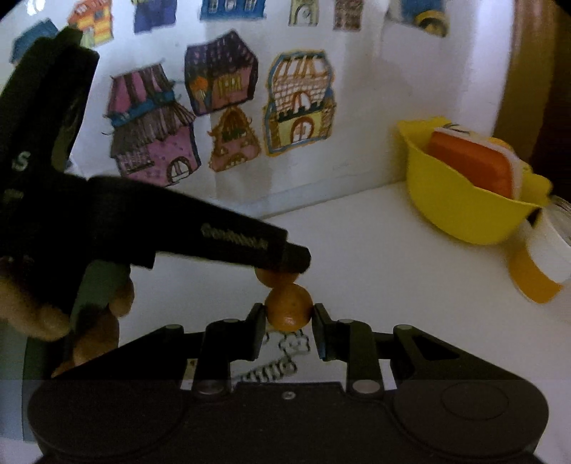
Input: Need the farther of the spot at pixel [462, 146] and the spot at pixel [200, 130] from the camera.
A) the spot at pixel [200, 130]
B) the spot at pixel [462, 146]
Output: B
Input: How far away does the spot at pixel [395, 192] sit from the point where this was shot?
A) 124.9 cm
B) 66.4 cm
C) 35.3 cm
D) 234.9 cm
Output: C
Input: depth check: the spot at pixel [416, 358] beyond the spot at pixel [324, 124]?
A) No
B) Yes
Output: A
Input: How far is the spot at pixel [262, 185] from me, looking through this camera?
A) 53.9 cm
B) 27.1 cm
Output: B
